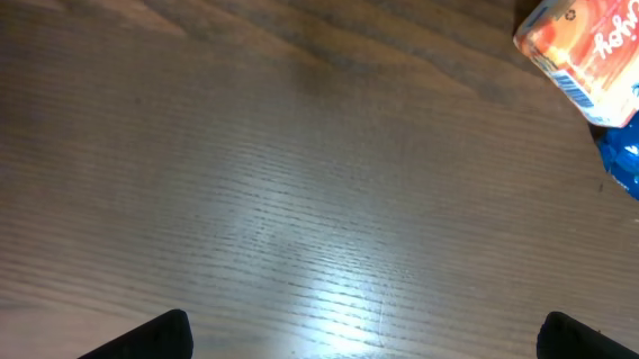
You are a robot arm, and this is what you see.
**Question:** What move in the plane normal to the approach direction makes the tool tip face the orange Kleenex tissue pack head-on, in centimeters? Reply in plain English.
**Answer:** Aiming the tool tip at the orange Kleenex tissue pack without moving forward requires 12.0cm right and 6.3cm up.

**Question:** Would the gripper still be short of the orange Kleenex tissue pack after advancing 5cm in the direction it points? (Y/N)
**Answer:** Y.

